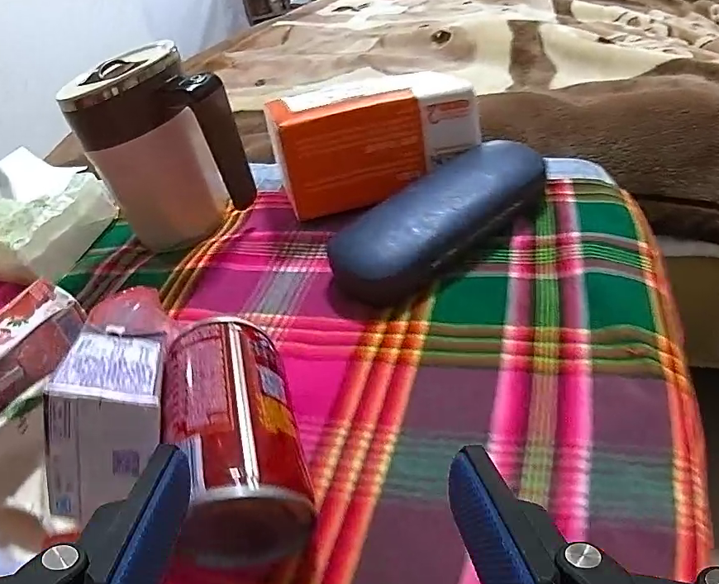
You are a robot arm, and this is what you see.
Between the spot at pixel <286, 242> and the spot at pixel <40, 316>, the one that comes first in depth is the spot at pixel <40, 316>.
When the spot at pixel <107, 494> and the spot at pixel <436, 130> are compared by camera distance, the farther is the spot at pixel <436, 130>.
Of the spot at pixel <283, 401> and the spot at pixel <268, 245>, the one nearer the lens is the spot at pixel <283, 401>.
The estimated depth of the spot at pixel <456, 360> from the camera is 216 millimetres.
Measured point to point, the spot at pixel <436, 130> and the spot at pixel <286, 242> are 116 millimetres apart.
